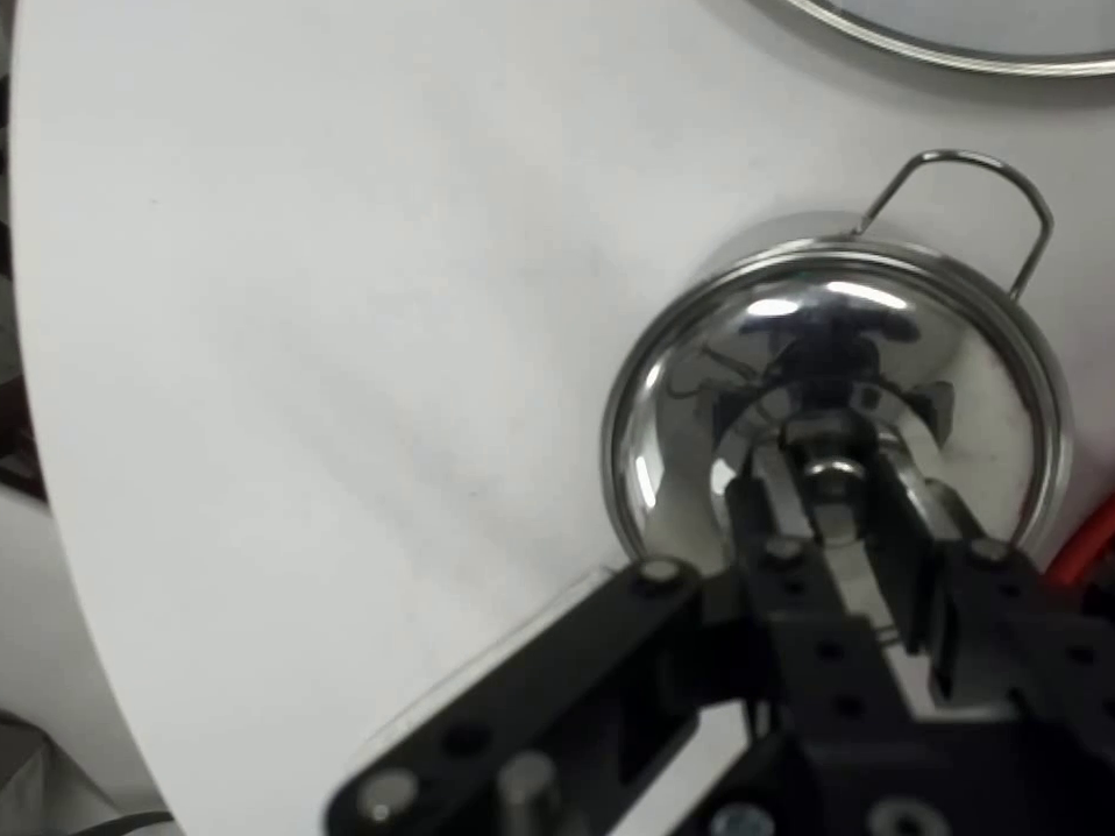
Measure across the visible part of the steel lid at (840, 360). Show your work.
Physical size ≈ 9.3 cm
Edges: (620, 375), (1047, 346)
Size in pixels = √((1047 − 620)² + (375 − 346)²) = 428 px
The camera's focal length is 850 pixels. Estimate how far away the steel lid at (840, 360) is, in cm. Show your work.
Depth = focal length × physical size / size in pixels = 850 × 9.3 / 428 = 18.5 cm
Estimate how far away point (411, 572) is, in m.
0.285
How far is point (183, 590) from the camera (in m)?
0.304
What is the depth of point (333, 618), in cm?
29.7
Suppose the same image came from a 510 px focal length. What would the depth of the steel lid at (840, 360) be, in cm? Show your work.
Depth = focal length × physical size / size in pixels = 510 × 9.3 / 428 = 11.1 cm
